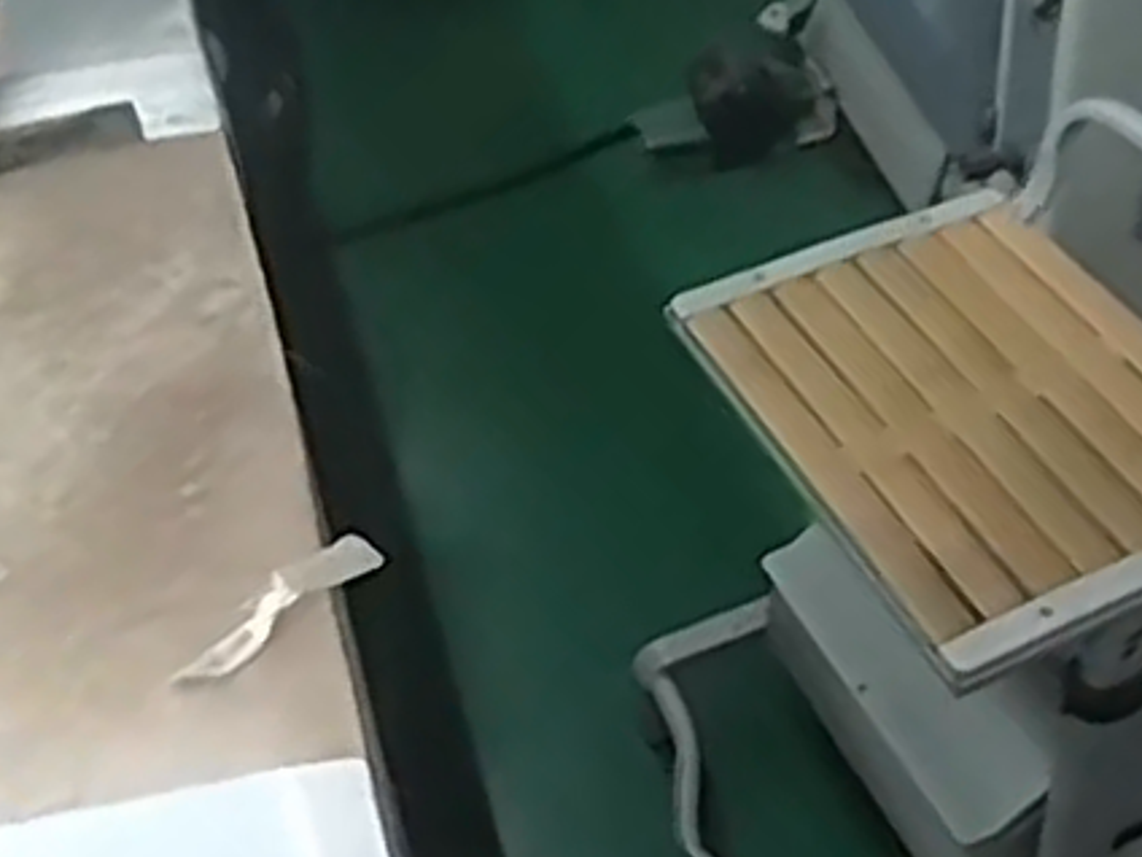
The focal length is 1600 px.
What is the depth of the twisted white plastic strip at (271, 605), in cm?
58.2
